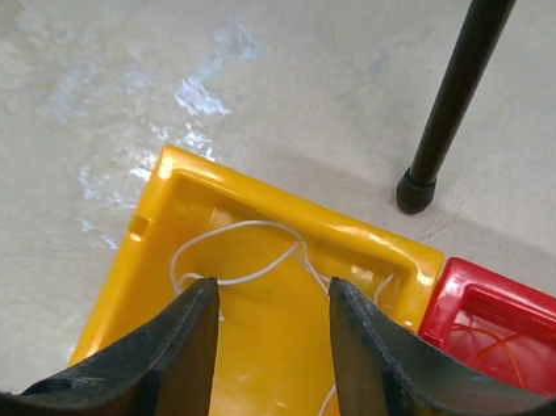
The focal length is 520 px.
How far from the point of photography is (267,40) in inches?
11.58

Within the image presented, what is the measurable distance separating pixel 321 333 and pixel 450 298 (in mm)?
94

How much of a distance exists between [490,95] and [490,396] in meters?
0.24

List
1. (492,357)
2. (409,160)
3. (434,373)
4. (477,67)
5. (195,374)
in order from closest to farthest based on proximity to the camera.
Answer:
(434,373)
(195,374)
(477,67)
(492,357)
(409,160)

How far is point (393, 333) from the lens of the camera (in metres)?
0.10

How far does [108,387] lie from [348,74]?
246mm

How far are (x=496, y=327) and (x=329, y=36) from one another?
17.8 cm

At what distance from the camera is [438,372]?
8.1cm

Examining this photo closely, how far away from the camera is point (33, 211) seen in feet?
0.96

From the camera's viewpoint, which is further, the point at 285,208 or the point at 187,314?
the point at 285,208

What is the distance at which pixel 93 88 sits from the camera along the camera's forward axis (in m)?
0.30

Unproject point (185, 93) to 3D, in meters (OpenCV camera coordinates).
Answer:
(-0.052, -0.064, 0.294)

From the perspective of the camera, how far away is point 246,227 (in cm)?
27.9

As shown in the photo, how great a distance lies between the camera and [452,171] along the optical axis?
0.904ft

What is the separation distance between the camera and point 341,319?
12.5 centimetres

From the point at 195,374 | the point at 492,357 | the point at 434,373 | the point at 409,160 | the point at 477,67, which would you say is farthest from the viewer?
the point at 409,160

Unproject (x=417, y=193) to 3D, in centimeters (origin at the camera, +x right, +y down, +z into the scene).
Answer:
(6.8, -0.7, 25.4)

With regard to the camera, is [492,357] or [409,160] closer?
[492,357]

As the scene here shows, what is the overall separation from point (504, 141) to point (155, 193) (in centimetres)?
18.5

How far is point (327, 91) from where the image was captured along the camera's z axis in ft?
0.94

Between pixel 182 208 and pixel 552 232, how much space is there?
190 mm

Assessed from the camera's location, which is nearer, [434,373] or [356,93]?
[434,373]

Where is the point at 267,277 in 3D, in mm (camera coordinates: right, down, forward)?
(-6, 37, 275)
